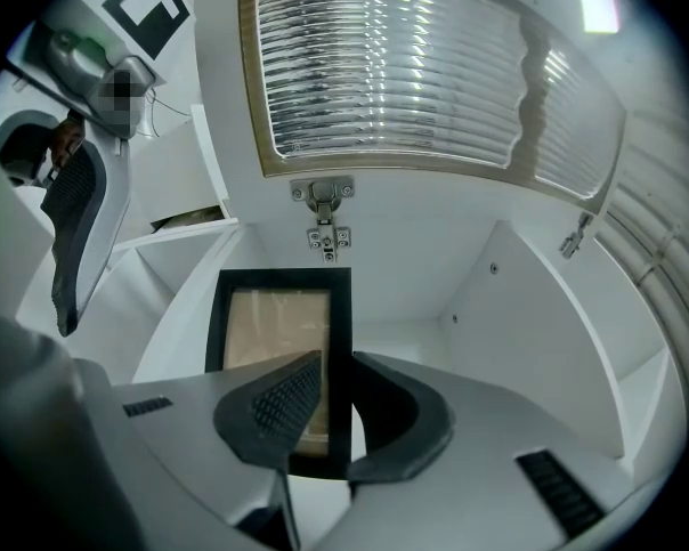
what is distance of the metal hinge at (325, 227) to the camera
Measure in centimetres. The depth is 17.6cm.
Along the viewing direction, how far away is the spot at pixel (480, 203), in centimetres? The spot at pixel (480, 203) sits about 15.4cm away.
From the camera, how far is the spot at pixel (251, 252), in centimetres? 18.1cm.
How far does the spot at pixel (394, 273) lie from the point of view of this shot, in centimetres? Looks like 24.2cm.
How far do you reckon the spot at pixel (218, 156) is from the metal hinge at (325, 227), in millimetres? 131mm
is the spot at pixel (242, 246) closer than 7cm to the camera no
